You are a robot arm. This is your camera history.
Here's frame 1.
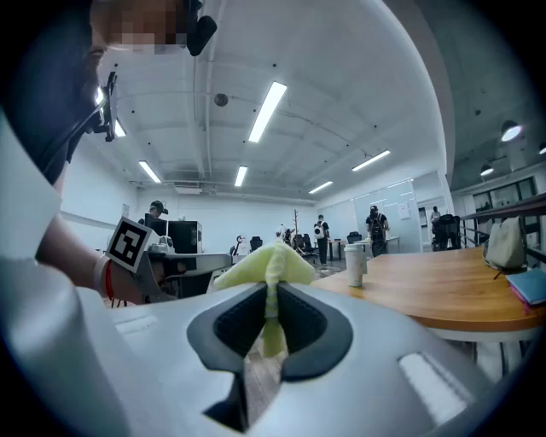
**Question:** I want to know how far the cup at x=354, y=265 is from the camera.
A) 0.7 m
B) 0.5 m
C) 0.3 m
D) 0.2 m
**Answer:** B

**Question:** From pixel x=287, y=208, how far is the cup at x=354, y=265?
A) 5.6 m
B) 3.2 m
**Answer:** A

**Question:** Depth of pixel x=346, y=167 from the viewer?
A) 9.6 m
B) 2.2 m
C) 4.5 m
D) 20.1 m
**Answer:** C

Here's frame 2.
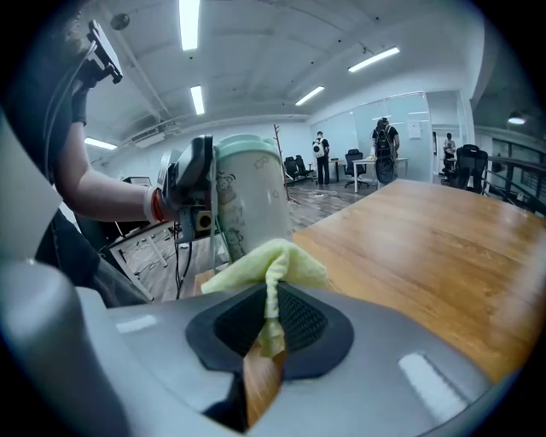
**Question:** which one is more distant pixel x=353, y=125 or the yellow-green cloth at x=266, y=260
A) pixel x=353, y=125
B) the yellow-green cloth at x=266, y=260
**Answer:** A

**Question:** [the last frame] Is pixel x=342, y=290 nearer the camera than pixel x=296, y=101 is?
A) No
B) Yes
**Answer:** B

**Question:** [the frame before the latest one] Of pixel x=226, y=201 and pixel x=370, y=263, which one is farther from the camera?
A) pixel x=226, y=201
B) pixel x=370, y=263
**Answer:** A

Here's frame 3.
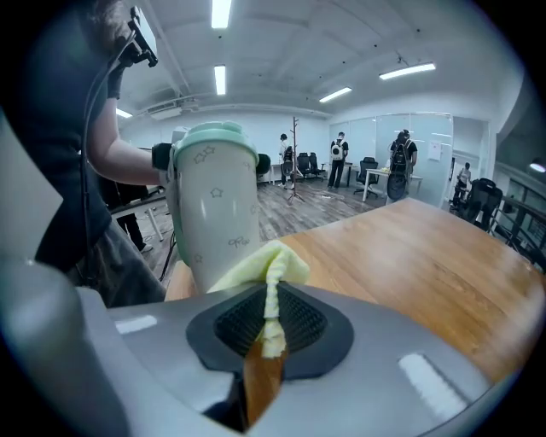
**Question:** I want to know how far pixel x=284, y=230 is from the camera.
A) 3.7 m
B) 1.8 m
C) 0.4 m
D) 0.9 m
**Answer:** B

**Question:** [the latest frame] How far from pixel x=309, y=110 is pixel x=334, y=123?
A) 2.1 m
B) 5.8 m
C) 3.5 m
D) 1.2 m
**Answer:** D

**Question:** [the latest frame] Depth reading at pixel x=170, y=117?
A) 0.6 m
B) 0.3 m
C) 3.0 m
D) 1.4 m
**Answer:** C

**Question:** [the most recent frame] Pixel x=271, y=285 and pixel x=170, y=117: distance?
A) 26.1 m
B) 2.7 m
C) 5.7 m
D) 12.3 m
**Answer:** C

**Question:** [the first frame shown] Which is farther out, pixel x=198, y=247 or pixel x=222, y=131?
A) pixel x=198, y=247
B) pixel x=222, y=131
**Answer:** B

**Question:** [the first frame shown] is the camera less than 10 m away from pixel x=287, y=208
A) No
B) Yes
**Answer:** B

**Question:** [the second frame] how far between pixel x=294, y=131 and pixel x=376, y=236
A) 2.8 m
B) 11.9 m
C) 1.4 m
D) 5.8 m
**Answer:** D

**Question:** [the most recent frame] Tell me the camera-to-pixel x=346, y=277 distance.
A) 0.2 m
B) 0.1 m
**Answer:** A

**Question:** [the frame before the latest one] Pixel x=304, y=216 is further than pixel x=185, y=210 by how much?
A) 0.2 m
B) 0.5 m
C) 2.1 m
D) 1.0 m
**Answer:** C

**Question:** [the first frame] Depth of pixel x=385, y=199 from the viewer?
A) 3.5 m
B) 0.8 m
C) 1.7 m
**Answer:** A

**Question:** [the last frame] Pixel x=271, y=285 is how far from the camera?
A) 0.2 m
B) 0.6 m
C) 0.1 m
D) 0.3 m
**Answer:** C

